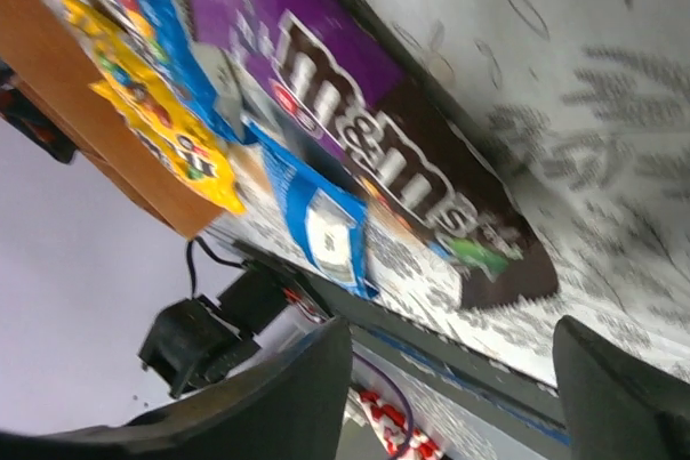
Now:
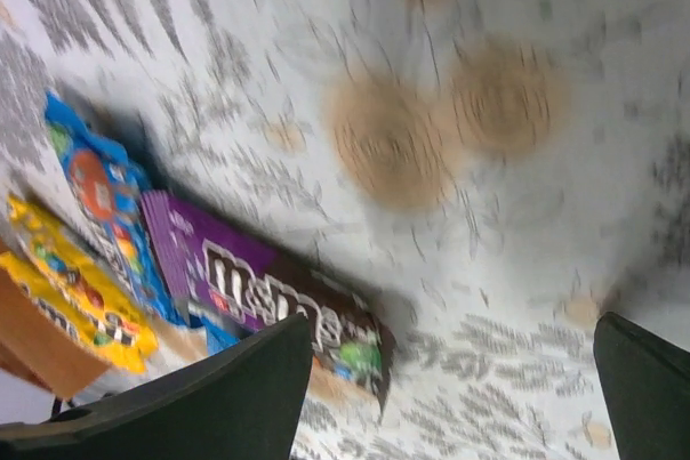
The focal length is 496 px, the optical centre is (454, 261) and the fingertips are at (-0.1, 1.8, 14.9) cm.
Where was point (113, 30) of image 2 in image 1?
out of view
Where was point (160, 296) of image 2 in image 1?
[200, 97]
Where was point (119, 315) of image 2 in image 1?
[189, 138]
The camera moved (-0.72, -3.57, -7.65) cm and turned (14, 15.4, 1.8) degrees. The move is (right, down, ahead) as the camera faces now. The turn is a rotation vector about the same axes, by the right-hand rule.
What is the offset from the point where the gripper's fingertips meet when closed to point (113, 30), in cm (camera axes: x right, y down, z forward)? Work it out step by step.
Match in image 1: out of view, so can't triangulate
Depth: about 17.8 cm
Right of the camera: about -12.4 cm
Down from the camera: about -8.4 cm
Offset = (right, down, depth) - fingertips = (-12.4, -8.4, 17.8) - (-0.1, 1.8, 14.9) = (-12.3, -10.2, 2.9) cm
If I closed now, would that point be between the fingertips? no
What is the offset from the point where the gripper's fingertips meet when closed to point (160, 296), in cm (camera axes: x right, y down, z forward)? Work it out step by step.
Match in image 1: (200, 97)
Lens distortion: small
Without the rotation = (200, 97) rotated by (-14, -15.4, -1.8) degrees = (16, 217)
Shift in x = 16 - 160 = -144 px
Pixels from centre = 16 - 454 = -438 px
Depth = (focal length * move right - pixels from centre * move ahead) / shift = (496 * (-0.72) - (-438) * (-7.65)) / (-144) = (-357.12 - 3350.7) / (-144) = -3707.82 / (-144) = 25.7 cm
Right of the camera: about -15.4 cm
Down from the camera: about 1.8 cm
Offset = (right, down, depth) - fingertips = (-15.4, 1.8, 25.7) - (-0.1, 1.8, 14.9) = (-15.3, 0.0, 10.8) cm
If I closed now, would that point be between the fingertips? no
